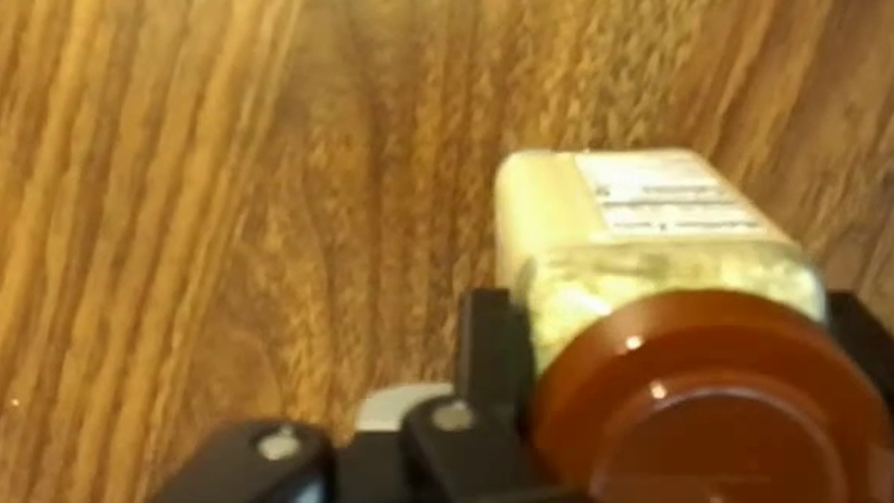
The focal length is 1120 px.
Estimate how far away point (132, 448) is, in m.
0.24
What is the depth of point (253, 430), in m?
0.12
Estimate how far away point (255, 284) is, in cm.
23.5
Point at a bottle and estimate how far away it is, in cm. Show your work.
Pixel: (709, 413)
Endpoints: (529, 408), (835, 346)
Span in pixels = sqrt((835 - 529)**2 + (408 - 346)**2) = 312 px
Actual span ~ 3.6 cm
Depth = focal length * actual span / span in pixels = 1120 * 3.6 / 312 = 12.9 cm
